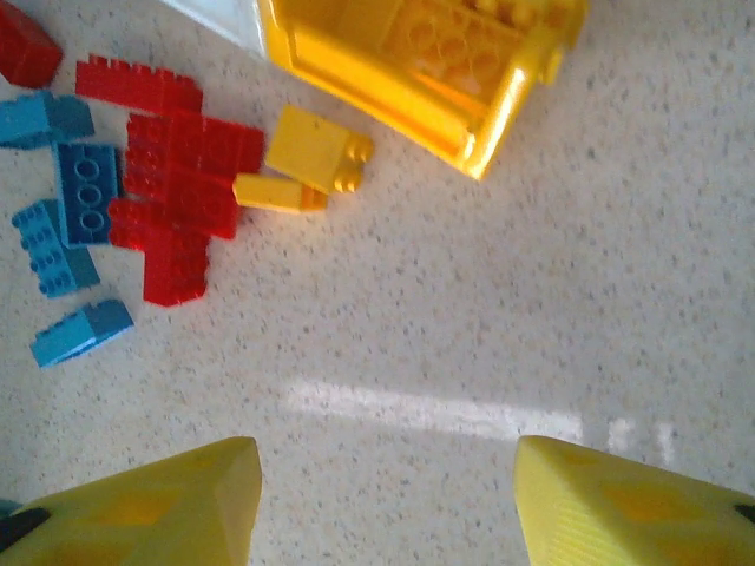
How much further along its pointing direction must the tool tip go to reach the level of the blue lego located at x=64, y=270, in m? Around 0.22 m
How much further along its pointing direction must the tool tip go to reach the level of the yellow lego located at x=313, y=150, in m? Around 0.16 m
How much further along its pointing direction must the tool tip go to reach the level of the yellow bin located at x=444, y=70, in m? Around 0.16 m
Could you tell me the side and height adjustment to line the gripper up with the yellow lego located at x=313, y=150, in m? Left by 0.03 m / up by 0.03 m
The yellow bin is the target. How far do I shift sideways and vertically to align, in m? Right by 0.03 m / up by 0.07 m
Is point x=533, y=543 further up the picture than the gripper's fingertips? No
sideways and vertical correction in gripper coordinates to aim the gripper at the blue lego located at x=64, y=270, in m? Left by 0.22 m / down by 0.06 m
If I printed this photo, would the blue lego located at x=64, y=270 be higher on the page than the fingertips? Yes
